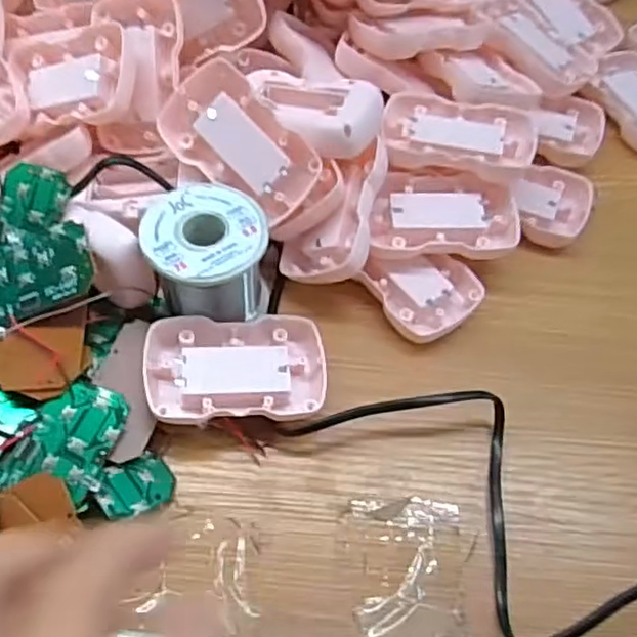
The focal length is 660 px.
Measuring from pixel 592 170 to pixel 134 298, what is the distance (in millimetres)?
309

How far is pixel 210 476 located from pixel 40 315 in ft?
0.379

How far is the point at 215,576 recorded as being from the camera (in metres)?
0.295

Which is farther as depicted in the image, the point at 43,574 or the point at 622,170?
the point at 622,170

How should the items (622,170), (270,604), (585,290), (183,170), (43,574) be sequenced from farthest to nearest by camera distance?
1. (622,170)
2. (585,290)
3. (183,170)
4. (270,604)
5. (43,574)

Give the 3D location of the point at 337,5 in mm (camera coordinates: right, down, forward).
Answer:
(12, -212, 456)

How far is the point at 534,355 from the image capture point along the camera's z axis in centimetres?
37.0

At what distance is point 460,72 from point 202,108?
0.171 meters

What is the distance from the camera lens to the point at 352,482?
1.063 feet

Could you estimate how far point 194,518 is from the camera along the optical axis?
0.308 m

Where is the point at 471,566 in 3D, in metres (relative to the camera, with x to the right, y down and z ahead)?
(0.071, 0.116, 0.306)

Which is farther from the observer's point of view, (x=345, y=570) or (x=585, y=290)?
(x=585, y=290)

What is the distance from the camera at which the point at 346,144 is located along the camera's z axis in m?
0.357

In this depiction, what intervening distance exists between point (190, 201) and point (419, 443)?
0.172m

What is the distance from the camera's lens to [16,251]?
0.325m

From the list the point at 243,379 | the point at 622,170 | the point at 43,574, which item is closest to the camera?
the point at 43,574

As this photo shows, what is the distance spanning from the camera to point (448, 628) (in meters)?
0.290

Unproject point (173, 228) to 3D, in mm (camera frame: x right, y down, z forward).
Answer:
(-73, -44, 326)

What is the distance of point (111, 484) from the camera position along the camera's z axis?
0.301m

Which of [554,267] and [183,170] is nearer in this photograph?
[183,170]

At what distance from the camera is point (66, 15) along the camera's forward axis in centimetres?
40.4

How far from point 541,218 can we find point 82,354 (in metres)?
0.279

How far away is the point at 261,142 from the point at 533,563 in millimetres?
250
